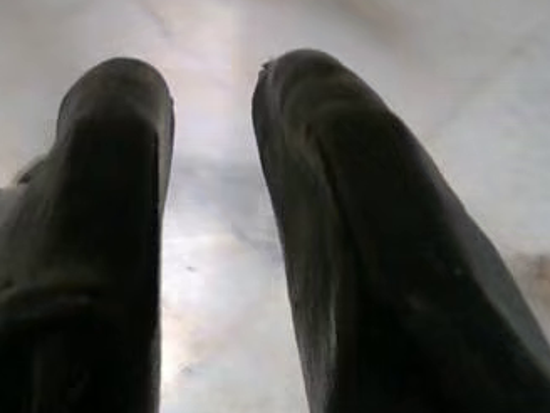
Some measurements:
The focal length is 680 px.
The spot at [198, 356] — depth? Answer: That's 67.9 cm.
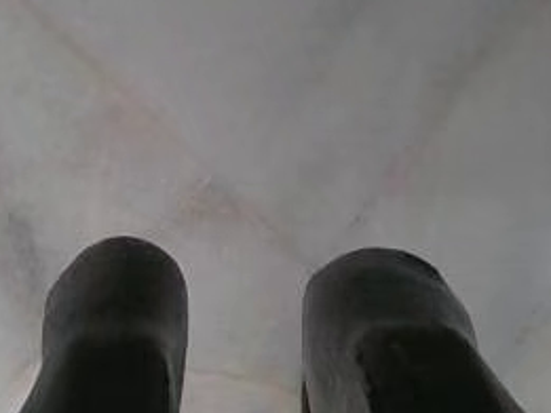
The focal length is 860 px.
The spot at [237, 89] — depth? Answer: That's 62.1 cm.
